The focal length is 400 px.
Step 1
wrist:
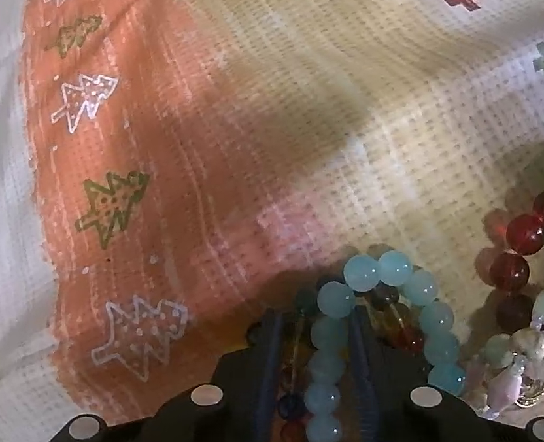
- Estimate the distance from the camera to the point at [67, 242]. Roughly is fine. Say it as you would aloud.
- Seventeen centimetres.
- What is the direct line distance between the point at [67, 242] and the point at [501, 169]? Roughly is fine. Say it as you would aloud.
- Eighteen centimetres.
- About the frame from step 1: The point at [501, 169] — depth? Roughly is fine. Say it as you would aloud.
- Thirteen centimetres.
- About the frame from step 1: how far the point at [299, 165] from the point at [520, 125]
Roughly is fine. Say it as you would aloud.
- Nine centimetres.
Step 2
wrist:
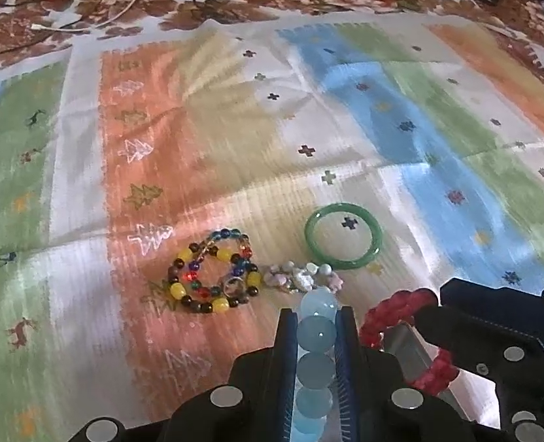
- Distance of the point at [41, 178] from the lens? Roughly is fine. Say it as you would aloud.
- Forty-one centimetres.
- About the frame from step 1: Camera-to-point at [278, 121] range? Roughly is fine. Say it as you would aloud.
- Fifteen centimetres.
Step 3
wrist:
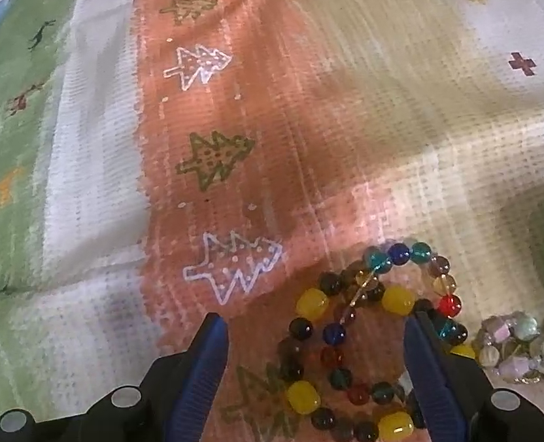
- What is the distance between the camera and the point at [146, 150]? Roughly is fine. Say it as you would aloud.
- Twenty-one centimetres.
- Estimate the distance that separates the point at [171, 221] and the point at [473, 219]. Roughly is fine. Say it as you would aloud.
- Fourteen centimetres.
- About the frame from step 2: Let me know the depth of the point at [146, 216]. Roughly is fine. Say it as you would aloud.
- Thirty-eight centimetres.
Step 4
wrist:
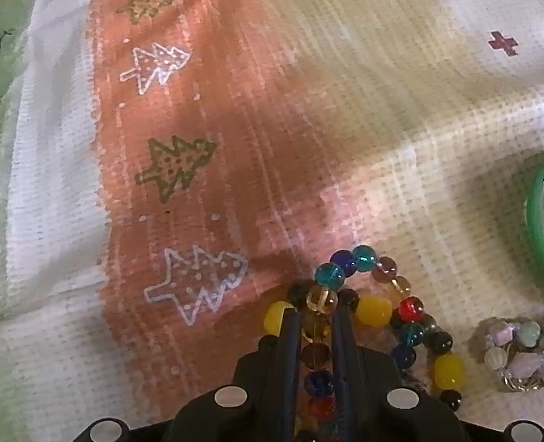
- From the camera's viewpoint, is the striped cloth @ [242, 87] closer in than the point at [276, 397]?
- No.
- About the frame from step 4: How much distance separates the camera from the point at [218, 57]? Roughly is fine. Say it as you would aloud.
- Twenty-one centimetres.
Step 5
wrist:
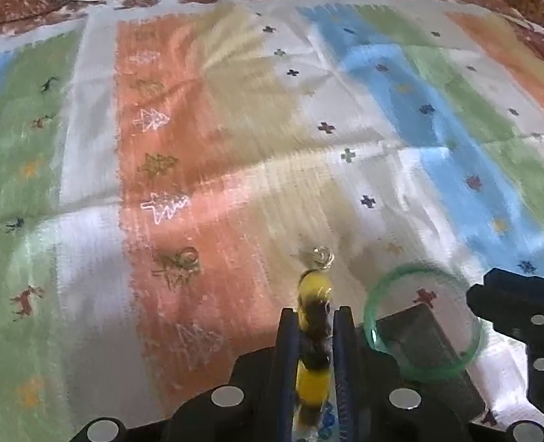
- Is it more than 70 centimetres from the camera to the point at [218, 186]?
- No.
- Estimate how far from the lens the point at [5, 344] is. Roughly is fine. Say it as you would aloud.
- Twenty-seven centimetres.
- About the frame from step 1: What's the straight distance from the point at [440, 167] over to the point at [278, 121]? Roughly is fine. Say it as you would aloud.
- Six centimetres.
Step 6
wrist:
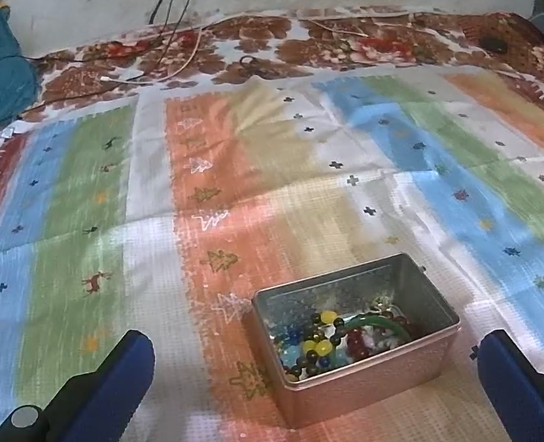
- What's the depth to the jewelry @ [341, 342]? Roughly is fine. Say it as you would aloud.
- Thirty-four centimetres.
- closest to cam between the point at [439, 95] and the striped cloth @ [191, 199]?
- The striped cloth @ [191, 199].
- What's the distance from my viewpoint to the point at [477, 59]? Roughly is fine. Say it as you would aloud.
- Ninety-six centimetres.
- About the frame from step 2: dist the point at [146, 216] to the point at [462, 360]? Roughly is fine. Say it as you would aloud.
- Thirty-three centimetres.
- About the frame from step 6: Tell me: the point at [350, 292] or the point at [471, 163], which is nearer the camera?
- The point at [350, 292].
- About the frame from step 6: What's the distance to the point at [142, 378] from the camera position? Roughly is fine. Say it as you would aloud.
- Eleven centimetres.
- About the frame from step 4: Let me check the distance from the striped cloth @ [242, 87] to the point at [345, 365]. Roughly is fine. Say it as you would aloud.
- Fifteen centimetres.
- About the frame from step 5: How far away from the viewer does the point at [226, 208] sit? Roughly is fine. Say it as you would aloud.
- Thirty-seven centimetres.
